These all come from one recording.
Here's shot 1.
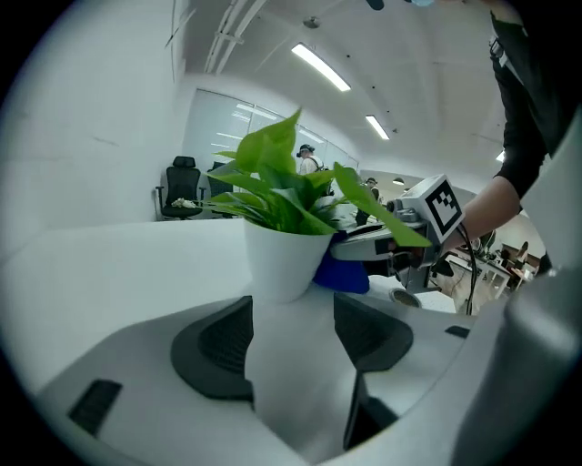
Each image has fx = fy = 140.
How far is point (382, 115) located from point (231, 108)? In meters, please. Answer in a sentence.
The segment joining point (382, 115) and point (231, 108) has a length of 3.71 m.

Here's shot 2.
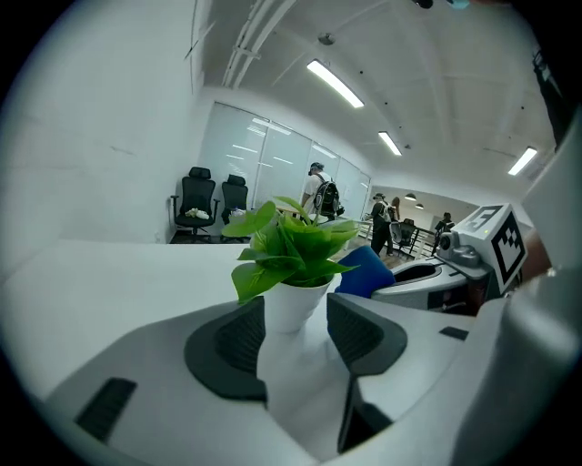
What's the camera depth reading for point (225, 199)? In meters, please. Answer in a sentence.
Point (225, 199) sits 2.02 m from the camera.

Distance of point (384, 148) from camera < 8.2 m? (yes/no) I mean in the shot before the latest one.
Yes.

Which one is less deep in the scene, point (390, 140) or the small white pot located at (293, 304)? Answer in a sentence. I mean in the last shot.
Weighing point (390, 140) against the small white pot located at (293, 304) for camera distance, the nearer is the small white pot located at (293, 304).

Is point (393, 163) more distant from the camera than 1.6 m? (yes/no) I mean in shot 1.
Yes.

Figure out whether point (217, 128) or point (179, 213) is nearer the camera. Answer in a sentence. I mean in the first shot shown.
Of point (179, 213) and point (217, 128), the camera is closer to point (179, 213).

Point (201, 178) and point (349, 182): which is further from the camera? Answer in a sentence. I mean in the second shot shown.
Between point (201, 178) and point (349, 182), the greater distance from the camera belongs to point (349, 182).

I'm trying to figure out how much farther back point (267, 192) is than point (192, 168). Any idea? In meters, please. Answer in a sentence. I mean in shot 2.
Relative to point (192, 168), point (267, 192) is further back by 0.95 m.

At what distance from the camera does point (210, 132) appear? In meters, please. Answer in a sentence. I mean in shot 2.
Point (210, 132) sits 1.73 m from the camera.

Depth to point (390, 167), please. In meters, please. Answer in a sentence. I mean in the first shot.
Along the camera's viewing axis, point (390, 167) is 3.82 m out.

